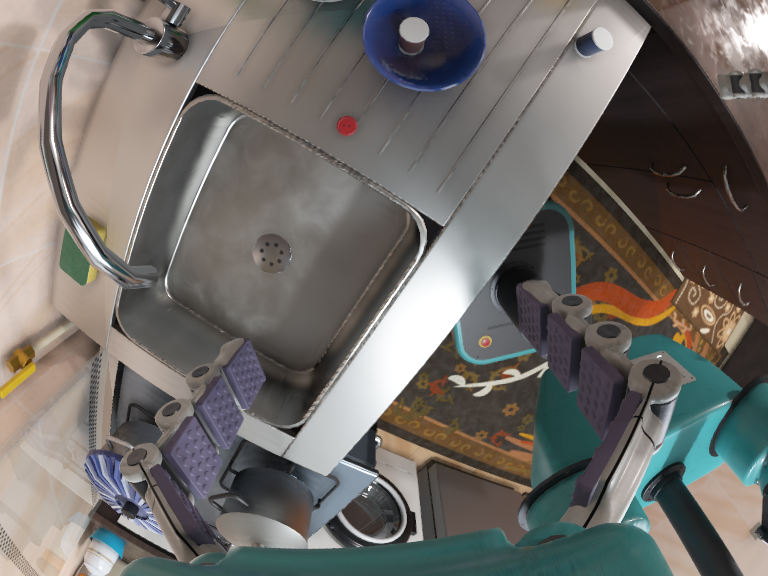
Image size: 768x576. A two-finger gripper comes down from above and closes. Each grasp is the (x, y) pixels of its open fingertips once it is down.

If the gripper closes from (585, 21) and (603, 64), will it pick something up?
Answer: Yes

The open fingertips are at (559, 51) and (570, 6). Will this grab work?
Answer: No

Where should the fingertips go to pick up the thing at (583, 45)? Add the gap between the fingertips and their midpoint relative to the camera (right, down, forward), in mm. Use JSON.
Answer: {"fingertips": [[579, 26], [600, 62]], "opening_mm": 51, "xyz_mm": [248, -294, 307]}

